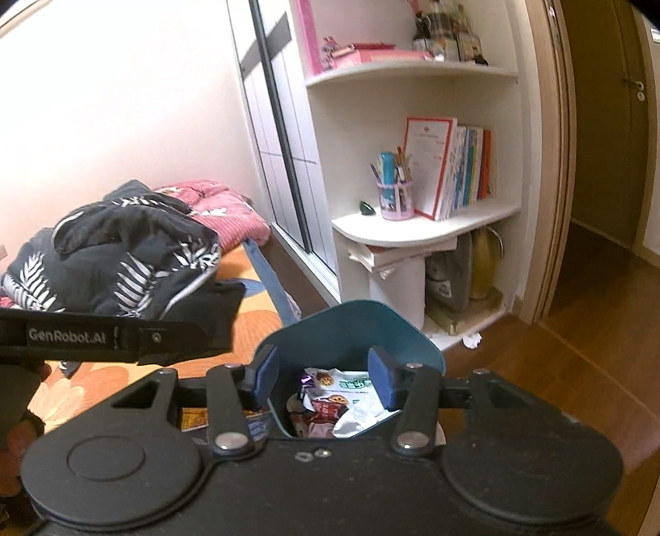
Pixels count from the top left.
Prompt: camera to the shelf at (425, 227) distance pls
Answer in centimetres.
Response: 75.4 centimetres

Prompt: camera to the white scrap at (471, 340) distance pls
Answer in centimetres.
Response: 93.3 centimetres

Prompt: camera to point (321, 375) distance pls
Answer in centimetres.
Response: 52.8 centimetres

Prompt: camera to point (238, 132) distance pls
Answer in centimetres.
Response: 163.5 centimetres

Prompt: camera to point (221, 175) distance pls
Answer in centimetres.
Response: 171.4 centimetres

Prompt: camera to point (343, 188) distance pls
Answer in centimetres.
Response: 85.6 centimetres

